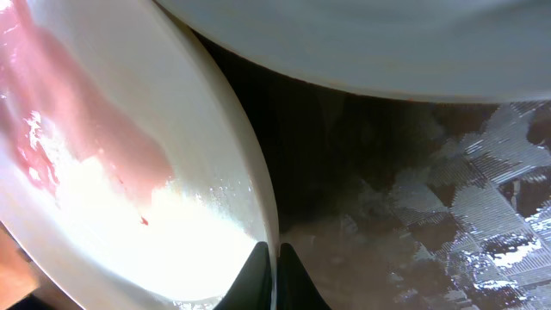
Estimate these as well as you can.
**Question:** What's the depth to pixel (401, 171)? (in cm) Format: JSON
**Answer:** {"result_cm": 8.0}

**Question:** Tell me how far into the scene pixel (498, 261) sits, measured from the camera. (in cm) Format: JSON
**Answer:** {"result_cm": 7.7}

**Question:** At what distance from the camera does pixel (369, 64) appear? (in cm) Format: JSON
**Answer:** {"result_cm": 7.2}

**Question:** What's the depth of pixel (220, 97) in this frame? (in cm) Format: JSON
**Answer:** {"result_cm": 9.3}

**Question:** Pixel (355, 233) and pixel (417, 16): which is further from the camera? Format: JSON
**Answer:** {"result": "pixel (355, 233)"}

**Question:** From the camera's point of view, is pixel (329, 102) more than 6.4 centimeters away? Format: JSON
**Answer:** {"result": true}

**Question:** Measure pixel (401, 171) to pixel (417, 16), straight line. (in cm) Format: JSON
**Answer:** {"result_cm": 4.0}

